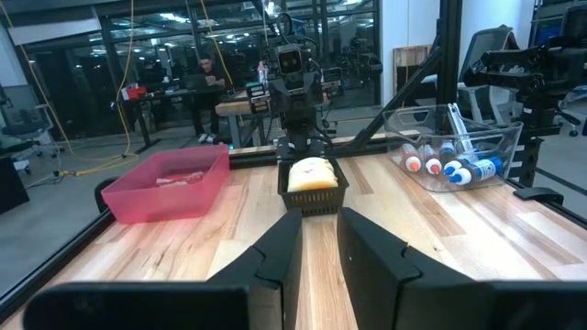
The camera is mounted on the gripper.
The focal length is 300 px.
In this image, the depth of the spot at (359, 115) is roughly 185.1 inches.
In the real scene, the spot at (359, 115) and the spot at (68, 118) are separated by 180.9 inches, point to point.
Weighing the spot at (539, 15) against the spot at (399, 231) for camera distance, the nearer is the spot at (399, 231).
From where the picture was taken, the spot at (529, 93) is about 28.9 inches away.
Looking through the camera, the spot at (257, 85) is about 22.4 inches away.
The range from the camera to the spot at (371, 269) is 2.8 inches.
